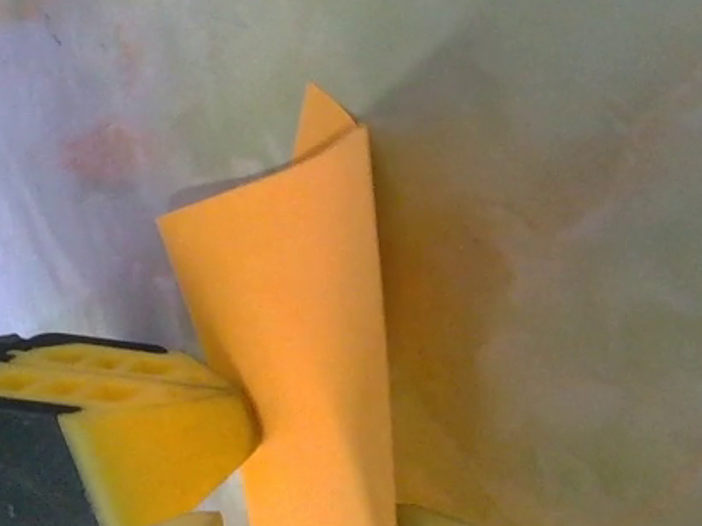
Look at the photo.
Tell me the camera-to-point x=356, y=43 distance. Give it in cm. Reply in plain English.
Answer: Close to 9.3cm.
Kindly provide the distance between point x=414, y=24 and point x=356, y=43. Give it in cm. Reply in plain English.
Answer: That's roughly 1.1cm.
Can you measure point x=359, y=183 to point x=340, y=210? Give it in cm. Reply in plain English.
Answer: They're about 0.6cm apart.
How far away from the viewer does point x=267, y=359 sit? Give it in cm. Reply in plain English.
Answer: The depth is 13.3cm.
